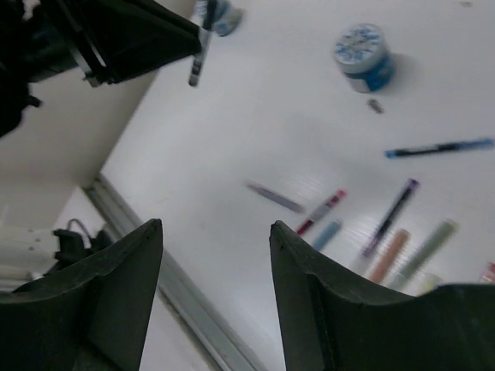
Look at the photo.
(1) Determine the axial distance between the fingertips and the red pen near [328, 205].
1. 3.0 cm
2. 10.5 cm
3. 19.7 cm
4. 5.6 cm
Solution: 3
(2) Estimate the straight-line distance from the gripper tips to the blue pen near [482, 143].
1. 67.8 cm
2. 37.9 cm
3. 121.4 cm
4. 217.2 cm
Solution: 2
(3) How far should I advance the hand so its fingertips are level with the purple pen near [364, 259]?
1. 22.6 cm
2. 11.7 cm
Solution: 2
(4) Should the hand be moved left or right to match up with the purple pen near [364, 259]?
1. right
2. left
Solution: 1
